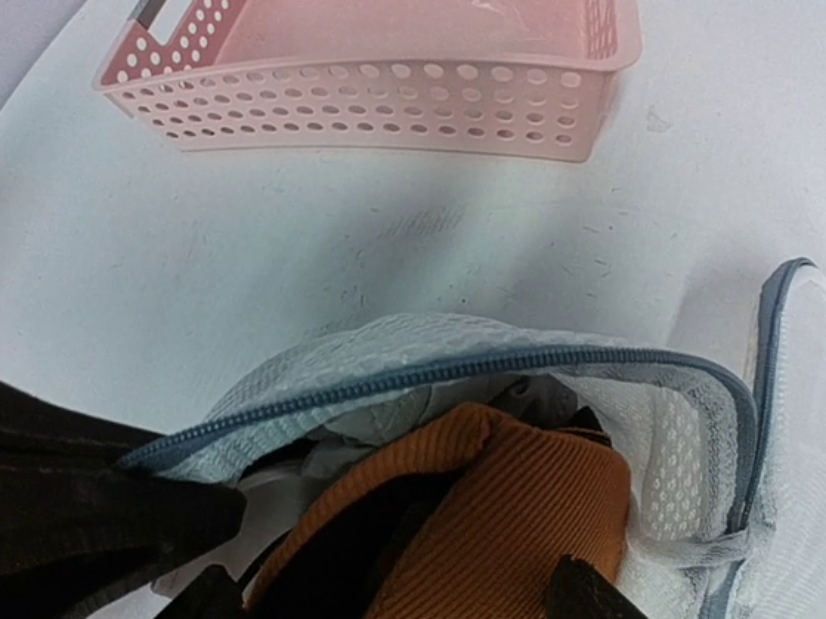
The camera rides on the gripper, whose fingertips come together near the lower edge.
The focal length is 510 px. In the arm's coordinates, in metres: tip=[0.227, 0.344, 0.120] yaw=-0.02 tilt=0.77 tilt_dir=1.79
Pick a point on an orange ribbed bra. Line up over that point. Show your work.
Orange ribbed bra: pixel (501, 550)
Spot straight below the gripper: (397, 590)
Offset right in the picture ≈ 0.021 m
Offset up in the picture ≈ 0.008 m
Picture right, in the arm's axes = (cos(yaw), sin(yaw)) = (cos(-0.02), sin(-0.02)) = (1.000, -0.020)
Picture up, in the arm's axes = (-sin(yaw), cos(yaw)) = (0.020, 1.000)
Move = offset right × picture right + offset up × picture up = 0.021 × (1.000, -0.020) + 0.008 × (0.020, 1.000) = (0.021, 0.008) m
New position = tip + move = (0.227, 0.344) + (0.021, 0.008) = (0.248, 0.352) m
Length of the move = √(0.021² + 0.008²) = 0.022 m
Already lined up (within 0.02 m)? 0.022 ≥ 0.02, so no
